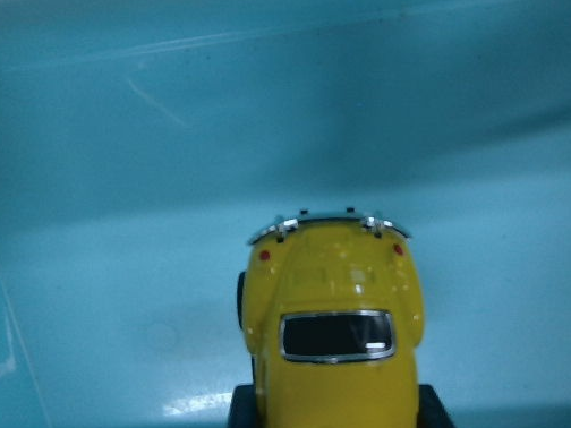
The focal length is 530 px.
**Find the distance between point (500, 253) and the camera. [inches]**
7.7 in

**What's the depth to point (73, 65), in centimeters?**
19.2 cm

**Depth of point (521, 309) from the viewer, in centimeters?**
20.2 cm

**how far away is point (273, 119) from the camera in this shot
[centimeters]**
19.1 cm

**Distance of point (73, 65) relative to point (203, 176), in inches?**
2.4 in

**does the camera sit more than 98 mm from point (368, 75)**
yes

